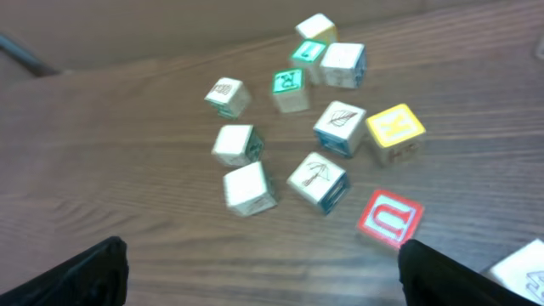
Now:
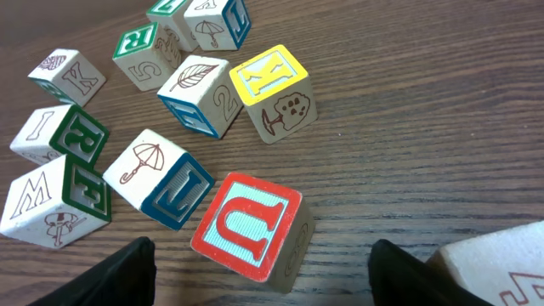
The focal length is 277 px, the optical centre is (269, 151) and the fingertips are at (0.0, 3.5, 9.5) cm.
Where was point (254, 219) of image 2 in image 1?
[395, 217]
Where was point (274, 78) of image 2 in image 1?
[401, 130]
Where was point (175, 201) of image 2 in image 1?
[331, 198]
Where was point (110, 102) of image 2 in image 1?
[259, 118]
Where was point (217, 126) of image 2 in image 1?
[351, 151]
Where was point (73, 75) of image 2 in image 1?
[237, 98]
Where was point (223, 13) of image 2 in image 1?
[353, 67]
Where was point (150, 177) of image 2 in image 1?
[323, 184]
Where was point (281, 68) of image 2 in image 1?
[406, 123]
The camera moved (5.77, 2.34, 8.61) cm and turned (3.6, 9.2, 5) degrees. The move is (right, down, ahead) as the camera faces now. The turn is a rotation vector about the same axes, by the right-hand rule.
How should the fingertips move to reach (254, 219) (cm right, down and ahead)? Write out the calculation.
Match in image 1: (395, 217)
Lens distortion: small
Corrected for the turn = (395, 217) rotated by (-3.6, -9.2, -5) degrees = (352, 222)
Parallax in x = 352 - 254 = 98 px
Pixels from centre = 352 - 269 = 83 px
Depth = (focal length * move right - pixels from centre * move ahead) / parallax = (277 * 5.77 - 83 * 8.61) / 98 = (1598.29 - 714.63) / 98 = 883.66 / 98 = 9.0 cm
Right of the camera = (x - centre x) * depth / focal length = (254 - 269) * 9.0 / 277 = -0.5 cm
Down from the camera = (y - centre y) * depth / focal length = (219 - 151) * 9.0 / 277 = 2.2 cm
From the fingertips = (right, down, depth) - fingertips = (-0.5, 2.2, 9.0) - (0.0, 3.5, 9.5) = (-0.5, -1.3, -0.5) cm
Between the fingers? maybe
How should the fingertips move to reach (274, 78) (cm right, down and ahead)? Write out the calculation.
Match in image 1: (401, 130)
Lens distortion: small
Corrected for the turn = (401, 130) rotated by (-3.6, -9.2, -5) degrees = (348, 139)
Parallax in x = 348 - 274 = 74 px
Pixels from centre = 348 - 269 = 79 px
Depth = (focal length * move right - pixels from centre * move ahead) / parallax = (277 * 5.77 - 79 * 8.61) / 74 = (1598.29 - 680.19) / 74 = 918.1 / 74 = 12.4 cm
Right of the camera = (x - centre x) * depth / focal length = (274 - 269) * 12.4 / 277 = 0.2 cm
Down from the camera = (y - centre y) * depth / focal length = (78 - 151) * 12.4 / 277 = -3.3 cm
From the fingertips = (right, down, depth) - fingertips = (0.2, -3.3, 12.4) - (0.0, 3.5, 9.5) = (0.2, -6.8, 2.9) cm
Between the fingers? no
